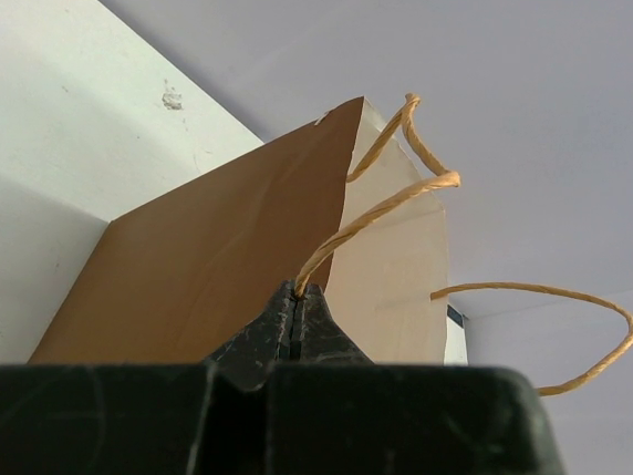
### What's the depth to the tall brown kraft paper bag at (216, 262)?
Its depth is about 22.9 cm.

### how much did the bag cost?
i can't tell what the bag cost from a photo.

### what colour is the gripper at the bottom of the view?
the gripper is black.

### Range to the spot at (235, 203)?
Roughly 25.4 cm.

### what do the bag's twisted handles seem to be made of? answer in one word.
paper

